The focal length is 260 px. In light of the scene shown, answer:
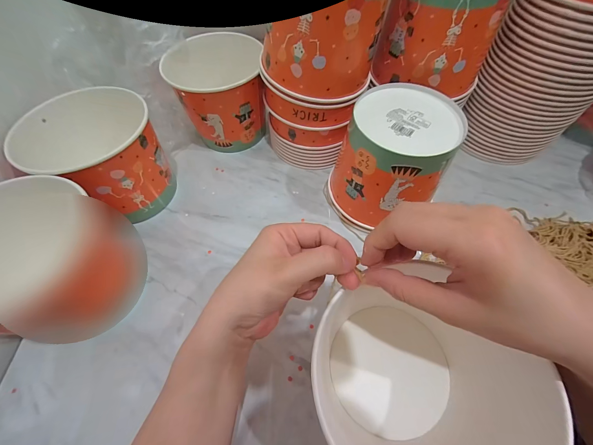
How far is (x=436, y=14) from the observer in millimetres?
298

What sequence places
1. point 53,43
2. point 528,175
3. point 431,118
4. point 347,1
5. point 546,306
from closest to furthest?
point 546,306 < point 347,1 < point 431,118 < point 53,43 < point 528,175

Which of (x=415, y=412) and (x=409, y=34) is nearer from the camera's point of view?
(x=415, y=412)

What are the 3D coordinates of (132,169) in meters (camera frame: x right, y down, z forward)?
(-0.211, -0.068, 0.330)

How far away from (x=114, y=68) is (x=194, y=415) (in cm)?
50.9

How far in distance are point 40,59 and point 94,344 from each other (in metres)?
0.396

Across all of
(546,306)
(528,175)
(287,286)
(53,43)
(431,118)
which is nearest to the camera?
(546,306)

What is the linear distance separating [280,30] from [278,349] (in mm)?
385

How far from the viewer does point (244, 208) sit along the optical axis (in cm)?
41.7

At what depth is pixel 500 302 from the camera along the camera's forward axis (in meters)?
0.137

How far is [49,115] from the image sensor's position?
0.351 metres

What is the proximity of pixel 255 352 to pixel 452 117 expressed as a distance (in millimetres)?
375

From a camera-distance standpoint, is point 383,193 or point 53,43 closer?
point 383,193

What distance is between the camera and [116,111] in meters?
0.402

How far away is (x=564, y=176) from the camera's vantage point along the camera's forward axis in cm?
43.7

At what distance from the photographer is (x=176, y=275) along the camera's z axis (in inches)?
14.31

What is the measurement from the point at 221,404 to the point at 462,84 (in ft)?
1.558

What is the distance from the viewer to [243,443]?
267 mm

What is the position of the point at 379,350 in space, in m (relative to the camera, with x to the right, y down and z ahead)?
(0.096, 0.149, 0.298)

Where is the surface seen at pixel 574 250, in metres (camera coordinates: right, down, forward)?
(0.380, 0.038, 0.350)

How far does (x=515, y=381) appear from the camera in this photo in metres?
0.260

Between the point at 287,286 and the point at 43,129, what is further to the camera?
the point at 43,129

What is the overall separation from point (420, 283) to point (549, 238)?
1.092 ft
